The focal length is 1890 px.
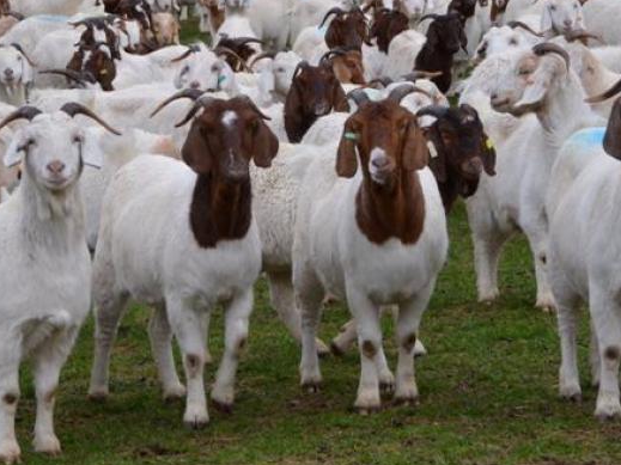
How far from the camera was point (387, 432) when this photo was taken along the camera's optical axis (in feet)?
27.4

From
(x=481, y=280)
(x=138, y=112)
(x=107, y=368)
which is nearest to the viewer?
(x=107, y=368)

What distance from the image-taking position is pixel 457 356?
1006cm

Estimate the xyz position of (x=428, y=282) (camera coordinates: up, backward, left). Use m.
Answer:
(-0.24, -8.89, -0.56)

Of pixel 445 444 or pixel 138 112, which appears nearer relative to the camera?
pixel 445 444

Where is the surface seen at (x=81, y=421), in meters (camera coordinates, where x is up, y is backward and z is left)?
(-0.92, -9.21, 1.11)

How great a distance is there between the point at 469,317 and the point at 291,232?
1.55 metres

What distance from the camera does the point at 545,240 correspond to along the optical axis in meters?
10.8

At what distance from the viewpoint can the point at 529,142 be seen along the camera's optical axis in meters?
11.1

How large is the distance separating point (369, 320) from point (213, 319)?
3063 mm

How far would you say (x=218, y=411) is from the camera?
29.7 ft

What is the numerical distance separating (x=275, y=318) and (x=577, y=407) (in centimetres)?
321

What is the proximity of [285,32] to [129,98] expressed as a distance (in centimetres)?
937

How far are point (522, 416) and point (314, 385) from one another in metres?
1.30

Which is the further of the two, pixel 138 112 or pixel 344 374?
pixel 138 112

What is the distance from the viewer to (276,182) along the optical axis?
10285 millimetres

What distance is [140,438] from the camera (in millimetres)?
8670

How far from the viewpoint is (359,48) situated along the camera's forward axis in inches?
672

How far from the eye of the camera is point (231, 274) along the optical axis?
28.7 ft

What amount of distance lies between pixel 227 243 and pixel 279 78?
639 cm

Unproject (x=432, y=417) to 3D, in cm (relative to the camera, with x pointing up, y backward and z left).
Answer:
(-85, -865, -56)

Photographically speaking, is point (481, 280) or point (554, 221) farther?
point (481, 280)

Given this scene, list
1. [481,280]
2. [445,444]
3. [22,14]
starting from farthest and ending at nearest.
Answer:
[22,14], [481,280], [445,444]
